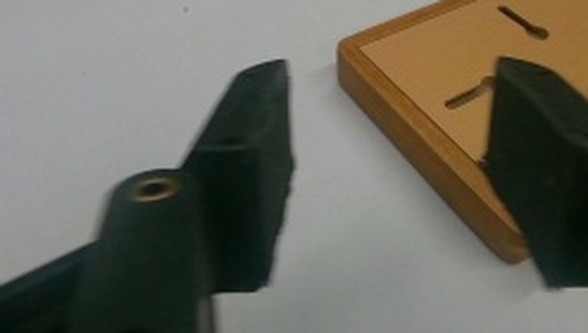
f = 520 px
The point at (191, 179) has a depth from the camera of 3.2 inches.
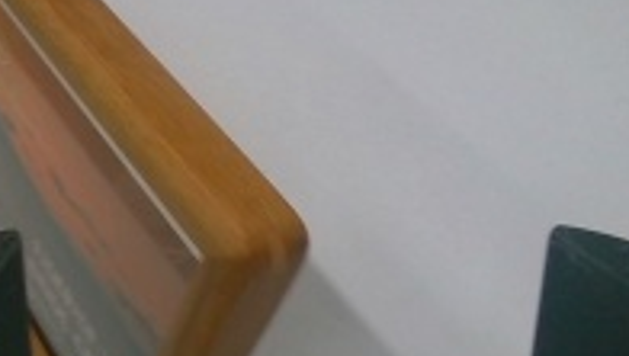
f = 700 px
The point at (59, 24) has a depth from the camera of 7.1 inches.
